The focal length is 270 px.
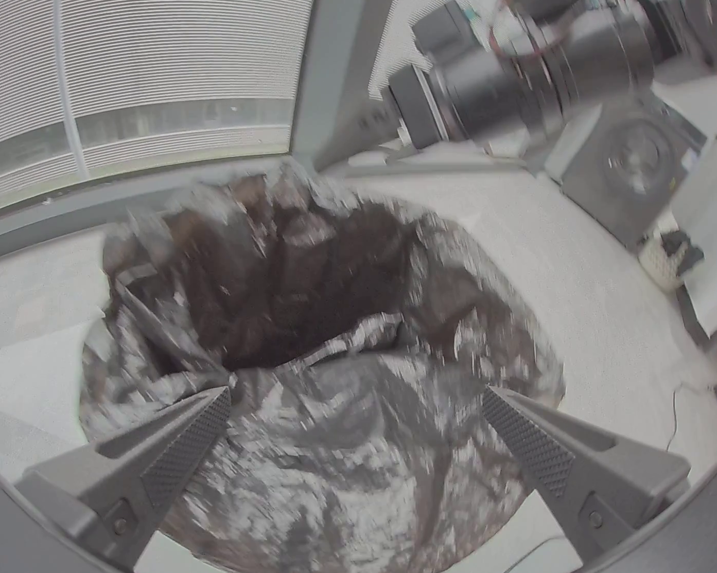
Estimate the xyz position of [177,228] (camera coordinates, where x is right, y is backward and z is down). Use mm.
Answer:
(-94, -119, -29)

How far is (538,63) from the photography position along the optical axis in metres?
0.09

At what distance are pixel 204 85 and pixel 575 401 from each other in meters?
0.96

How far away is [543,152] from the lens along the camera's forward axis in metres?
1.25

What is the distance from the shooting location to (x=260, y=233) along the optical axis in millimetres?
170

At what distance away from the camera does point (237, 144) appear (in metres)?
0.51

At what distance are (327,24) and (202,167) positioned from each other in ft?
1.28

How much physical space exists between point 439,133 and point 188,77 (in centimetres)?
51.4

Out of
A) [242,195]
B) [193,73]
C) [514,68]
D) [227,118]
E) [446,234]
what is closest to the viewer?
[514,68]

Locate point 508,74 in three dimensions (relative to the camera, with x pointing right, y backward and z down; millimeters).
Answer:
(77, -98, -105)

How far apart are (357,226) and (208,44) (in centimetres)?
47.6

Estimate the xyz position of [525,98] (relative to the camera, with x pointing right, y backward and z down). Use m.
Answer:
(0.087, -0.103, -0.094)

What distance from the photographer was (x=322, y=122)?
46.3 cm

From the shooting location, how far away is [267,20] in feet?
1.10

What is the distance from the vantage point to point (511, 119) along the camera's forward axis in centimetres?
11.5

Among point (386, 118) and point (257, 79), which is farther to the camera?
point (257, 79)

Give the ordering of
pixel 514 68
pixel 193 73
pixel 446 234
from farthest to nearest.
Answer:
1. pixel 193 73
2. pixel 446 234
3. pixel 514 68

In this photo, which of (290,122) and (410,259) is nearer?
(410,259)

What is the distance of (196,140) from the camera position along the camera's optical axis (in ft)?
1.48

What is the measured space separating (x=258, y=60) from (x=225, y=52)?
7.0 centimetres

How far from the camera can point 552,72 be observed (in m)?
0.09

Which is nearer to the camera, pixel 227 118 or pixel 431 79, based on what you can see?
pixel 431 79

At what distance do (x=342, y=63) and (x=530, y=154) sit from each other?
147.6 centimetres
